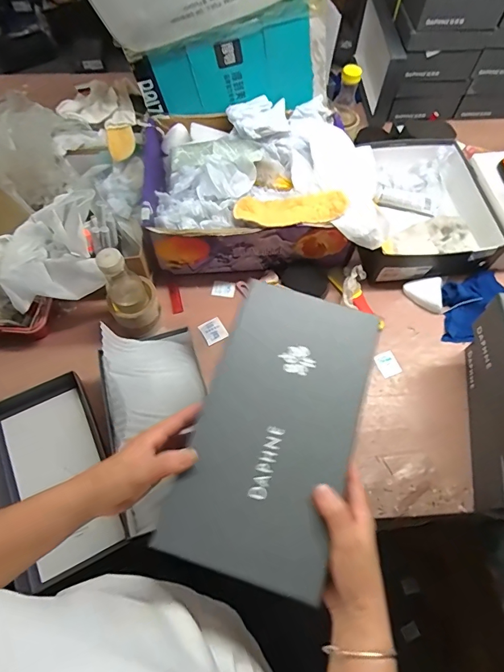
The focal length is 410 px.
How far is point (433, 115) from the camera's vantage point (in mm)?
998

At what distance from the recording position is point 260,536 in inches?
15.69

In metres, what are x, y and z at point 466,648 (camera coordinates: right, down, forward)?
(0.559, 0.813, 1.071)

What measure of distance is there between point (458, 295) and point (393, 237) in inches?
7.30

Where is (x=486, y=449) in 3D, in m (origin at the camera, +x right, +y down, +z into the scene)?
(0.383, 0.186, 0.673)

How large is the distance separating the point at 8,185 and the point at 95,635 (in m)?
0.736

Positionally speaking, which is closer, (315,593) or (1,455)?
(315,593)

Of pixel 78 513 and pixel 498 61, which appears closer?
pixel 78 513

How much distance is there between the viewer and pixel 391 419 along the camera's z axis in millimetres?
713

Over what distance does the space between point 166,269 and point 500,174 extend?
2.292ft

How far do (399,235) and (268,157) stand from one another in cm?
32.1

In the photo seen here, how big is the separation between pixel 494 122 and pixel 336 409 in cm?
110.3

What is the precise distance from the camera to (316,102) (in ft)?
2.782

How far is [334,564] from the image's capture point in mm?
366

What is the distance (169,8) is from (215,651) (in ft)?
2.783

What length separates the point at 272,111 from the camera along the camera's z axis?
836 mm

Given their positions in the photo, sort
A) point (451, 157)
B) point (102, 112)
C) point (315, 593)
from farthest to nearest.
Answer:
point (451, 157) > point (102, 112) > point (315, 593)

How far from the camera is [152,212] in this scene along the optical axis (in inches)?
28.83

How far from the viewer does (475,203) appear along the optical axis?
3.102 feet

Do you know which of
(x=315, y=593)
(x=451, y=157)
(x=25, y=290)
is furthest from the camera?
(x=451, y=157)

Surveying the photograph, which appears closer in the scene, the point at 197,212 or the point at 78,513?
the point at 78,513

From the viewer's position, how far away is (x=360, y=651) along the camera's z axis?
0.343 metres

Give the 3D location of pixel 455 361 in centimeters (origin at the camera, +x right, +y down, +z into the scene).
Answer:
(38.1, 4.8, 76.8)
